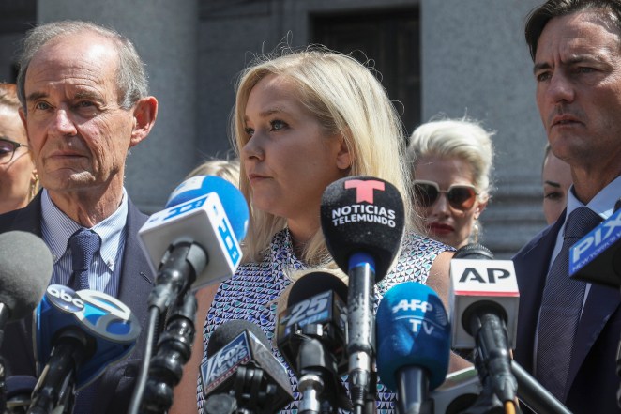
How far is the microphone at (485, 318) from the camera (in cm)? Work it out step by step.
Edges: (488, 248), (486, 404)
Physical span parallel to the image plane ~ 32.7 cm
Span in the image = sqrt((488 - 486)**2 + (404 - 248)**2) = 156 px
Focal length ~ 1020 px
Depth = focal length * physical span / span in the image = 1020 * 32.7 / 156 = 213.8 cm
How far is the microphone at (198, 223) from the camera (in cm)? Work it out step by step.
Edges: (195, 176), (195, 291)
Physical span parallel to the image plane ~ 24.6 cm
Span in the image = 291 - 176 = 115 px
Depth = focal length * physical span / span in the image = 1020 * 24.6 / 115 = 218.2 cm
